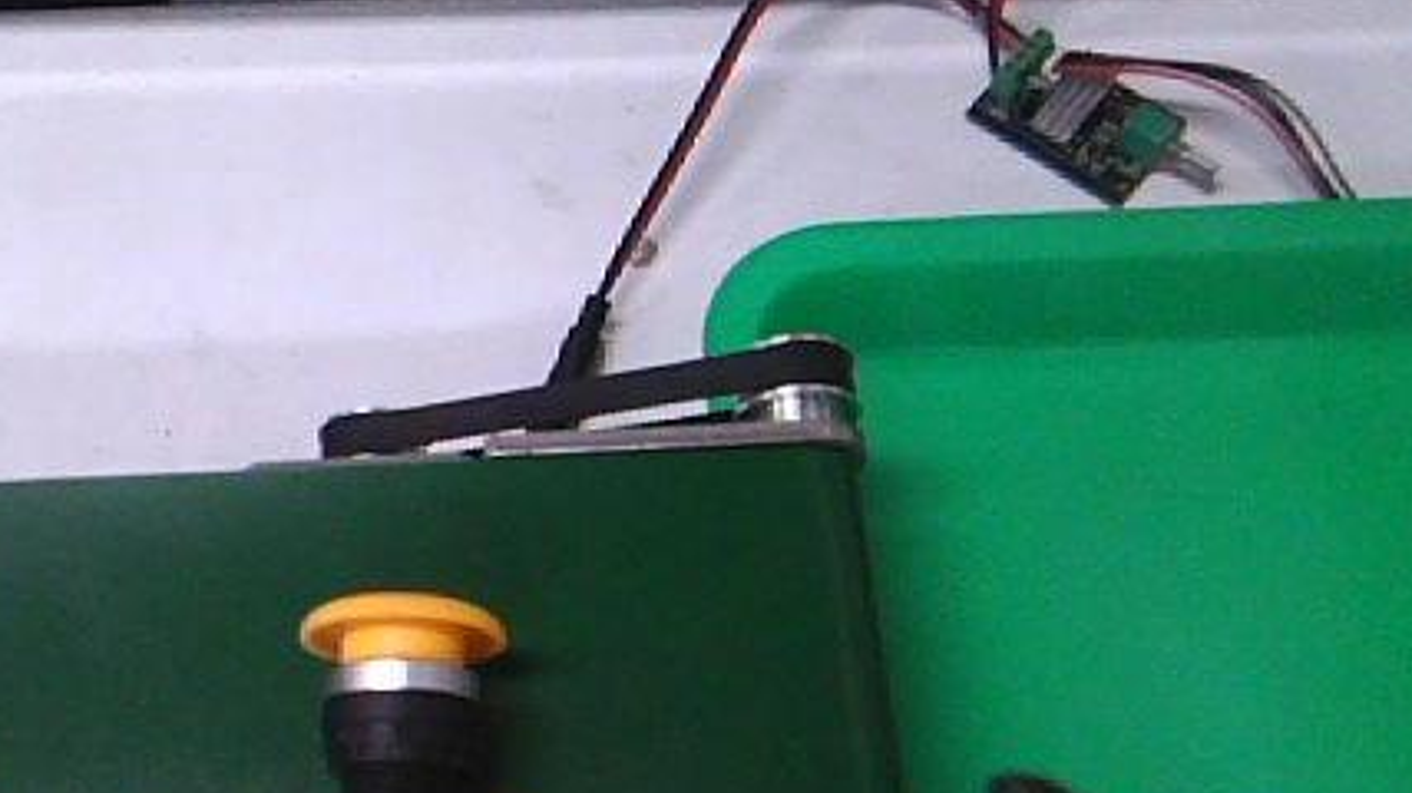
In the image, does the small circuit board @ (1079, 120) appear up or down from the green tray @ (1205, 484)?
1) down 2) up
2
Is the small circuit board @ (1079, 120) narrow enough for a parallel gripper with a 1 centimeter stroke?
1) Yes 2) No
2
left or right: which way should the green tray @ (1205, 484) move to be centred horizontally in the shot?
1) left 2) right
1
